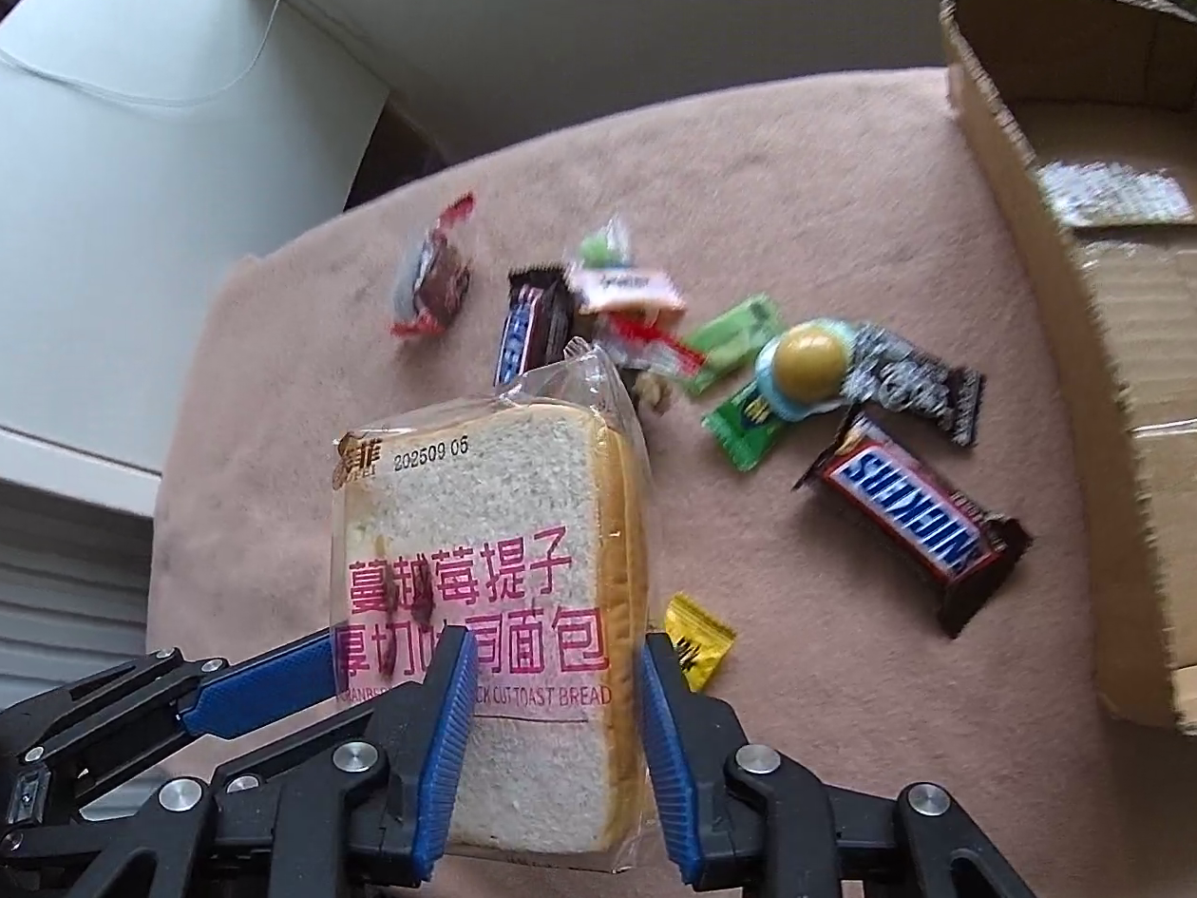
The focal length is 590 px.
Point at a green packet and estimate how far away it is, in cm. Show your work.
Location: (742, 423)
Edge pixels: (726, 399), (767, 453)
Size in the image = √((767 − 726)² + (453 − 399)²) = 68 px
Real size ≈ 2.5 cm
Depth = focal length × real size / size in the image = 590 × 2.5 / 68 = 21.7 cm
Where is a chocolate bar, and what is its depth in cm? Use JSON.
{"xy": [969, 547], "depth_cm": 14.4}
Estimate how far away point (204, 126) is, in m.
0.46
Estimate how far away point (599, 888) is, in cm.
18.6
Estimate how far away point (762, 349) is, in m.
0.20
